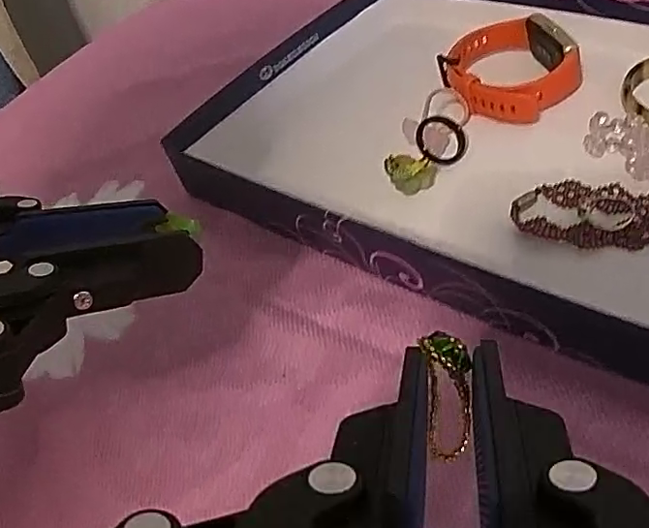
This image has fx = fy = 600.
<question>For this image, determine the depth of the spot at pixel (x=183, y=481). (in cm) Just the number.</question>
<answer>18.6</answer>
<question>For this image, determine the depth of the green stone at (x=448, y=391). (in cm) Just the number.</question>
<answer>12.9</answer>
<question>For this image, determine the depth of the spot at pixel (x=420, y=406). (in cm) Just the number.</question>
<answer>9.9</answer>
